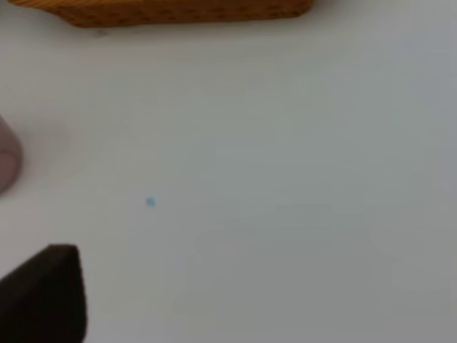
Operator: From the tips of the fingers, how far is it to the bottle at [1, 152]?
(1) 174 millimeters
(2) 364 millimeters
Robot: 2
